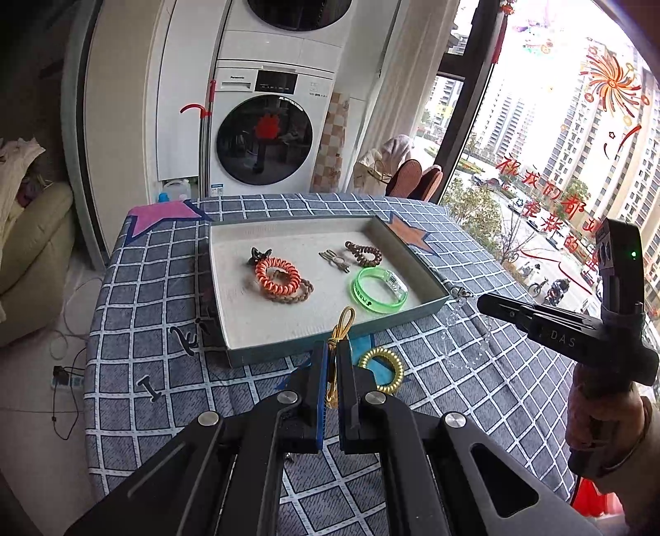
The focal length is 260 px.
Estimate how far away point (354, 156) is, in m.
1.497
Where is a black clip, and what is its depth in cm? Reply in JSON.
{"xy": [259, 255], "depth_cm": 31.9}
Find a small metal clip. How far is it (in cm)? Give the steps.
Pixel: (335, 260)
Endpoints: (323, 251), (350, 270)
Size in the image = √((350 − 323)² + (270 − 251)²) = 33 px
True size ≈ 5.1 cm
Distance from the camera = focal length × true size ÷ size in the image = 260 × 5.1 ÷ 33 = 40.2 cm
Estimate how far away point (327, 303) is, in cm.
31.1
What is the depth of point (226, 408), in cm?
19.3
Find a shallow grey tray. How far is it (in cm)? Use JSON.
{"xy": [288, 345], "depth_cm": 22.9}
